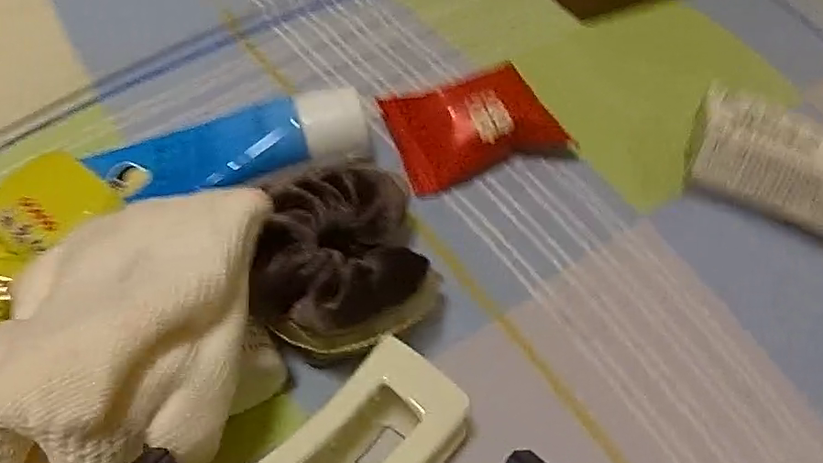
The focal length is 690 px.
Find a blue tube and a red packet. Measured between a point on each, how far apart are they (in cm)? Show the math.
Blue tube: at (241, 146), depth ≈ 23.2 cm
Red packet: at (460, 129), depth ≈ 23.9 cm
Difference across the image ≈ 7.8 cm
Depth difference = 23.9 - 23.2 = 0.7 cm
Total distance = √(difference across the image² + depth difference²) = √(7.8² + 0.7²) = 7.8 cm
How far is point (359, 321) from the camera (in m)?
0.188
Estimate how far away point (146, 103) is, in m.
0.271
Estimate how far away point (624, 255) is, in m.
0.232
